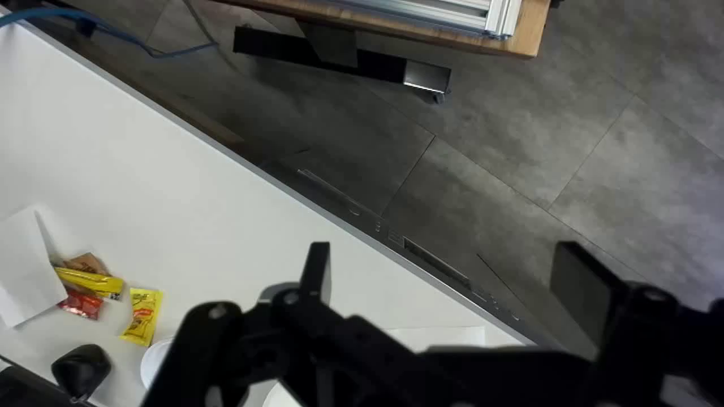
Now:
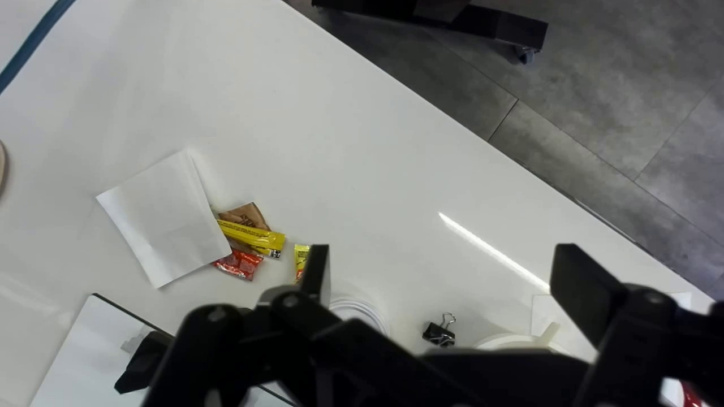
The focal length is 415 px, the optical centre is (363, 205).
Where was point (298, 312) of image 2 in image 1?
on the gripper
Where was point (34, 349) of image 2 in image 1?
out of view
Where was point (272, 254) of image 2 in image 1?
[112, 296]
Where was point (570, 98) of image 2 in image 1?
[483, 135]
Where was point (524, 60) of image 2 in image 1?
[436, 100]
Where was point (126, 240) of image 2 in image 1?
out of view
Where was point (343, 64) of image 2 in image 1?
[164, 134]
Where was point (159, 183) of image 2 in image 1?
[9, 235]
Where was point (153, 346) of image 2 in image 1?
[5, 380]
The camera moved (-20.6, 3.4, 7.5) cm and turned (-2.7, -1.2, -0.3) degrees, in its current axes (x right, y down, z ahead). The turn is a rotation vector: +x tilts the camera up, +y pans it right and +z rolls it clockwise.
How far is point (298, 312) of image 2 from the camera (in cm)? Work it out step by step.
In image 1: it moves with the camera, so can't triangulate
Depth ≈ 11.1 cm
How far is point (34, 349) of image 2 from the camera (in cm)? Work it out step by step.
In image 1: out of view, so can't triangulate
Depth ≈ 50.9 cm
